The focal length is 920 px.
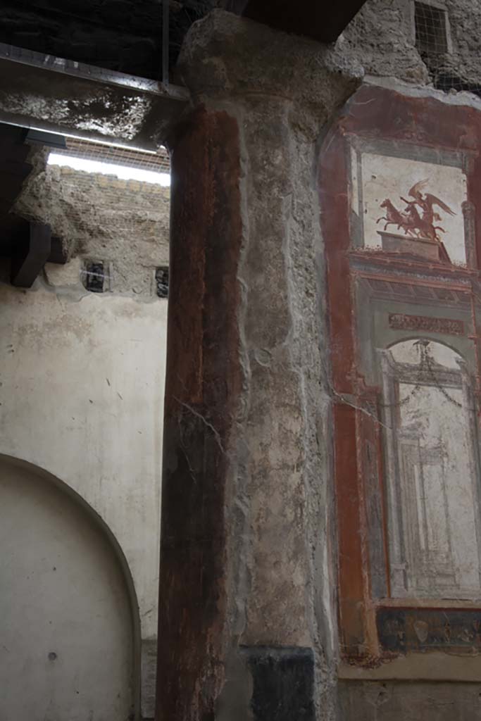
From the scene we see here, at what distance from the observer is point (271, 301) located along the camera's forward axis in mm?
2701

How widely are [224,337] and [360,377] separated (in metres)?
0.48

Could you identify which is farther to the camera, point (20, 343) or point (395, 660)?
point (20, 343)

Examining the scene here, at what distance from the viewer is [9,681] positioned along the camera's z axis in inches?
217

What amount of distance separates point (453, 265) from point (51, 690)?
12.8ft

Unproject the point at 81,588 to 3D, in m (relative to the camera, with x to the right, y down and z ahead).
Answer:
(-1.02, 1.46, 5.86)

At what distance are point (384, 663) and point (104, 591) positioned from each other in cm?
364

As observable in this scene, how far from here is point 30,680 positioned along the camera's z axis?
557cm

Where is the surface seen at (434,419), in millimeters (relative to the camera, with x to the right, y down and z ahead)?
(609, 185, 2881)

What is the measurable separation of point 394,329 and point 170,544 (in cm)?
99

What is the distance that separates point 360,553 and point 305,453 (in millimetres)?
353

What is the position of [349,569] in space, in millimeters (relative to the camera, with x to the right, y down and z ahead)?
(317, 608, 2658)

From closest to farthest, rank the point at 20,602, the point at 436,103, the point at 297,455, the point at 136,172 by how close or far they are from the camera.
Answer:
the point at 297,455, the point at 436,103, the point at 20,602, the point at 136,172

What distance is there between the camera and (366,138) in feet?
10.3

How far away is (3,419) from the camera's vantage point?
19.2ft

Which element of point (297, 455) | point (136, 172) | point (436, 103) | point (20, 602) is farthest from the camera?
point (136, 172)

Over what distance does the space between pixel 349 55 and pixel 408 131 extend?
34 centimetres

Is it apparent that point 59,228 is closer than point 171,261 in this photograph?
No

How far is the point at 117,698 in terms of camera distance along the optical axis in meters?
5.74

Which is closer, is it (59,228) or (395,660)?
(395,660)

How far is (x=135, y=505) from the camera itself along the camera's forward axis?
19.9 feet

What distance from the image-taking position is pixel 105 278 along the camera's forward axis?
255 inches

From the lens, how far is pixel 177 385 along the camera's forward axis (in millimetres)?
2705
